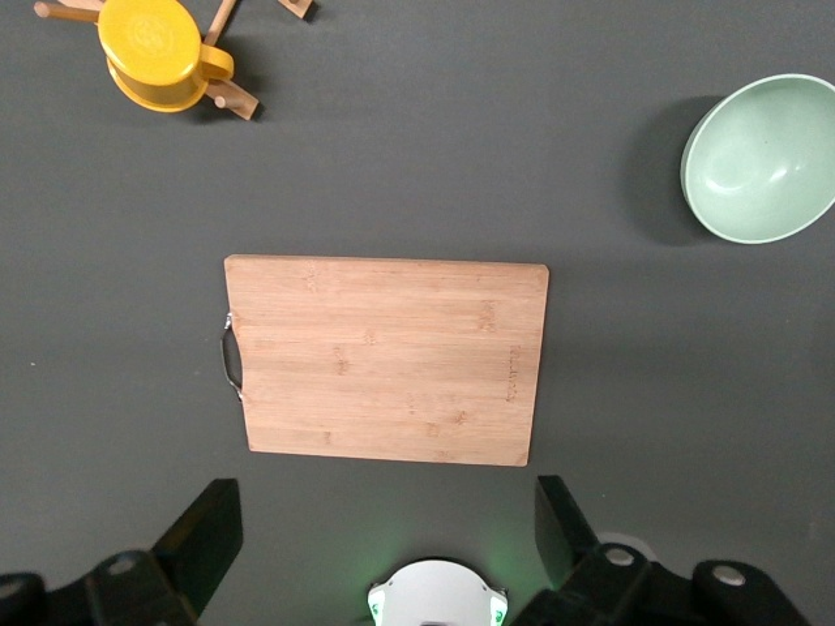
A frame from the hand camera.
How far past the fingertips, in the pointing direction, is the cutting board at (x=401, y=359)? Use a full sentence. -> Along the gripper's pointing direction, the cutting board lies ahead of the fingertips by 38.3cm.
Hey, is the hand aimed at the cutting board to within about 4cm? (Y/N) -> Y
